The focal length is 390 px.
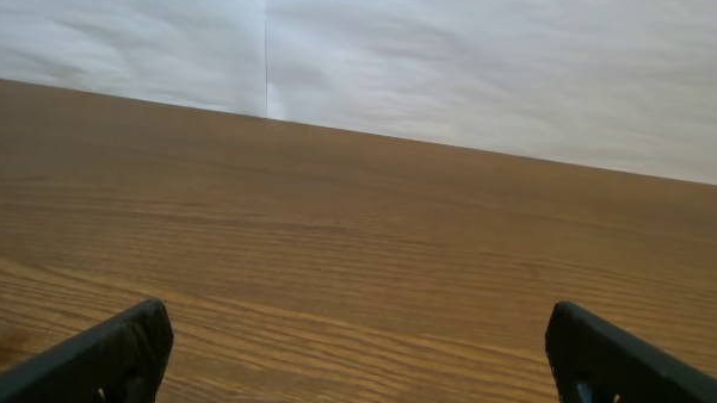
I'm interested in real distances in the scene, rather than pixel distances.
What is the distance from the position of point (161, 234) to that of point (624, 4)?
0.608 meters

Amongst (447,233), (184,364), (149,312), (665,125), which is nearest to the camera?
(149,312)

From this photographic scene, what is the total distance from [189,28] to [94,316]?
0.463m

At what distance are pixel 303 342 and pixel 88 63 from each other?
25.11 inches

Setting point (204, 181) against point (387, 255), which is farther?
point (204, 181)

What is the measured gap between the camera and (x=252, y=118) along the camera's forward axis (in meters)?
0.642

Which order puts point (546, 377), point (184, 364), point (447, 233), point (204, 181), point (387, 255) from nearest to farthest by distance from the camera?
point (184, 364) < point (546, 377) < point (387, 255) < point (447, 233) < point (204, 181)

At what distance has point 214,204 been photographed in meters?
0.433

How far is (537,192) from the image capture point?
532mm

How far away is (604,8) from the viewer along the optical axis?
0.496 m

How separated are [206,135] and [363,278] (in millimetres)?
356

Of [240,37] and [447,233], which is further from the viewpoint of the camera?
[240,37]

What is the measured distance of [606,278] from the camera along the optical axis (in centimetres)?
39.5

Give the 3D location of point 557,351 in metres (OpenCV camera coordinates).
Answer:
(0.047, 0.035, 0.091)

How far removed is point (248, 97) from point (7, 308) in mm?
435

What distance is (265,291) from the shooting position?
13.14 inches

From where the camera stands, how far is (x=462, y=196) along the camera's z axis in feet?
1.648

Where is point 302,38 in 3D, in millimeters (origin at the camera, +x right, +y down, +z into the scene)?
(-82, -239, 573)

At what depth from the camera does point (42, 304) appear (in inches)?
11.80

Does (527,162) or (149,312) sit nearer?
(149,312)

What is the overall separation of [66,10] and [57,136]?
0.745 feet

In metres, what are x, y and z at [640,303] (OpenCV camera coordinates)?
(0.267, 0.097, 0.368)

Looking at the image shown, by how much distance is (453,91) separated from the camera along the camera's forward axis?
0.583m
